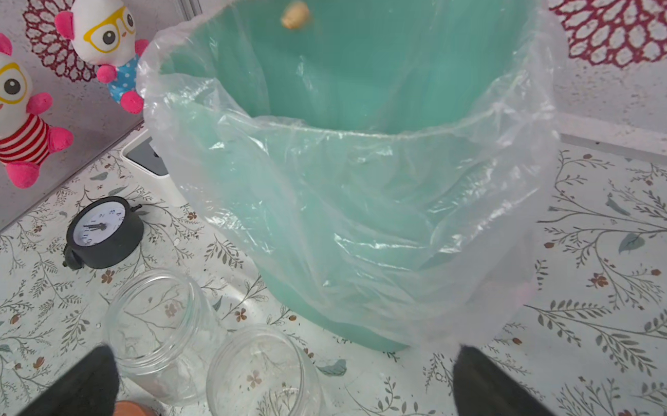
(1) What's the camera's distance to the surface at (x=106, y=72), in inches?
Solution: about 21.8 inches
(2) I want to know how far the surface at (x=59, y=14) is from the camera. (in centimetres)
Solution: about 46.7 centimetres
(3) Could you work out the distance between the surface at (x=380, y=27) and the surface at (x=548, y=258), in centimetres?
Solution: about 28.3 centimetres
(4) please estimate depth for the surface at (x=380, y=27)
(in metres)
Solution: about 0.305 metres
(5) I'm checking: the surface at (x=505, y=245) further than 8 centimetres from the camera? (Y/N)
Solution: Y
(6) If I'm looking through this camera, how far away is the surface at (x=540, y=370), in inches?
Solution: about 13.3 inches
